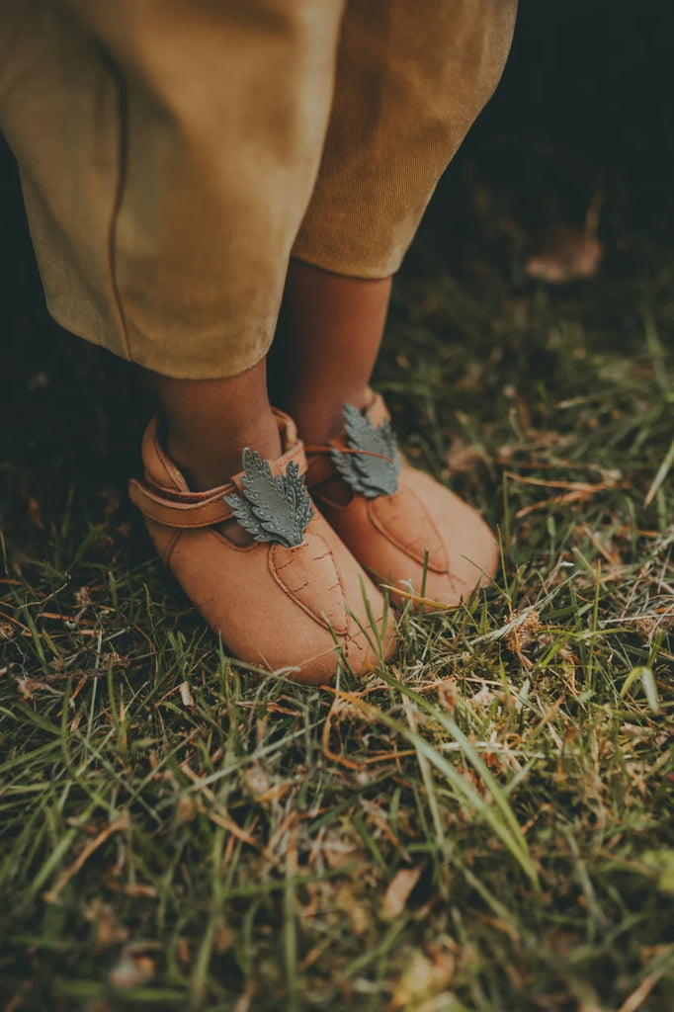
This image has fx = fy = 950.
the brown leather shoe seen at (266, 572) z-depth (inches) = 14
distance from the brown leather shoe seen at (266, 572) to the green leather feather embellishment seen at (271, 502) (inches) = 1
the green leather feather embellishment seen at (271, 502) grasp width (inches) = 1
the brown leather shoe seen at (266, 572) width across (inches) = 2
